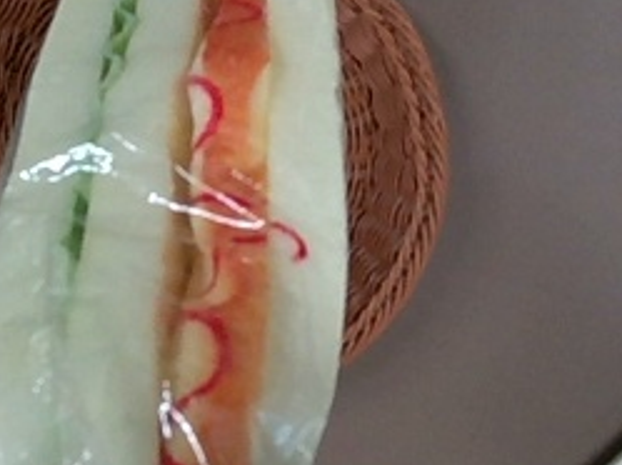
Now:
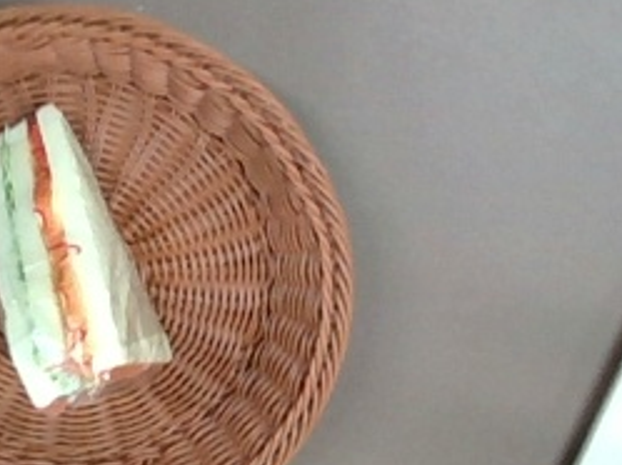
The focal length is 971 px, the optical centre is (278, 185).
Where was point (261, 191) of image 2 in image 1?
[380, 124]
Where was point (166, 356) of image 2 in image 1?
hidden
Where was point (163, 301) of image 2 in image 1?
hidden
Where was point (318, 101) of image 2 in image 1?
[464, 57]
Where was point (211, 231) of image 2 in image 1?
hidden
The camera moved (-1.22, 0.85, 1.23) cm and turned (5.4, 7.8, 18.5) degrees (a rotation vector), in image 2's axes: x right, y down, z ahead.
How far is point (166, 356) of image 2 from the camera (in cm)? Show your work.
Same point in image 1: hidden, so can't triangulate
Depth by eye ≈ 50.8 cm
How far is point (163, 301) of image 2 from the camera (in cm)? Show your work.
Same point in image 1: hidden, so can't triangulate
Depth by eye ≈ 53.2 cm
